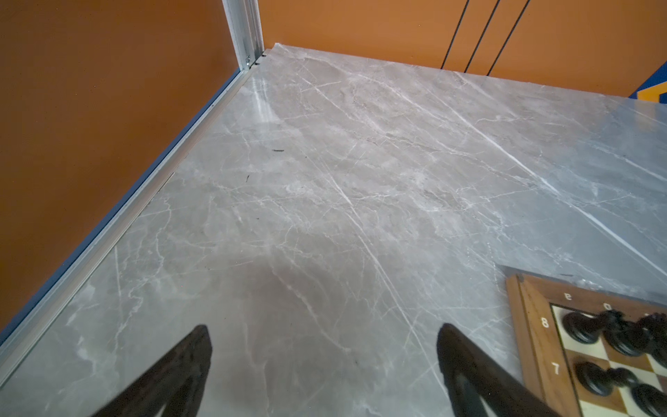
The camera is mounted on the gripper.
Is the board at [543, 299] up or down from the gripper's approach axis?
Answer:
down
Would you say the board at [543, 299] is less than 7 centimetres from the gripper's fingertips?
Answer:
no
